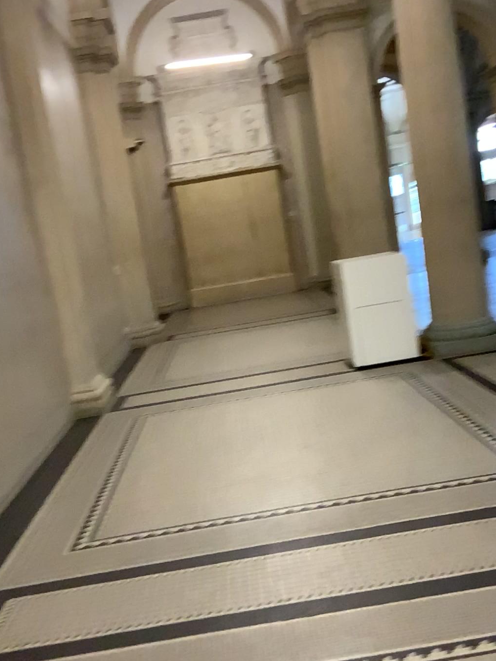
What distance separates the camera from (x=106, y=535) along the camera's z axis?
4024 millimetres

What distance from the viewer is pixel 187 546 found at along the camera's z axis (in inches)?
147

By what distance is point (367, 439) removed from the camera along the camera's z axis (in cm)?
495

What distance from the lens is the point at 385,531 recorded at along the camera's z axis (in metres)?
3.54

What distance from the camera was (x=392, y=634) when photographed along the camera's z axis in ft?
8.75

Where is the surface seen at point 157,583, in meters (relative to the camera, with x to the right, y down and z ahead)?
(-0.39, 1.10, 3.38)

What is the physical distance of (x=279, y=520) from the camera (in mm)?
3874

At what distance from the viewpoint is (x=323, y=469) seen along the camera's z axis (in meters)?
4.56

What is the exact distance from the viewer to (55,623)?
317 cm

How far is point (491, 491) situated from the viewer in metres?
3.83
